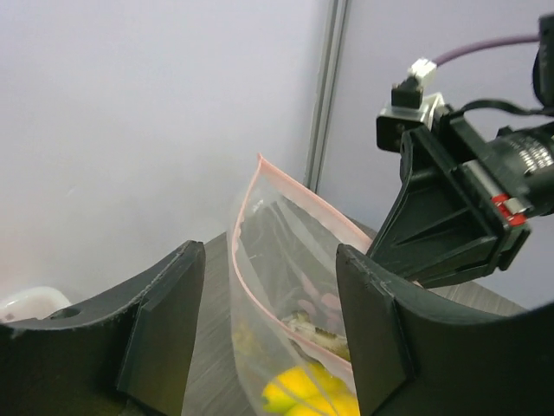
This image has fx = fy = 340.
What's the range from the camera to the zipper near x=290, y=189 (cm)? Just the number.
24.1

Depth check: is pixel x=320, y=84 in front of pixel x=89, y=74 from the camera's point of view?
no

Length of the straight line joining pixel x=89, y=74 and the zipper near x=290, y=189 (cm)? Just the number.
28.5

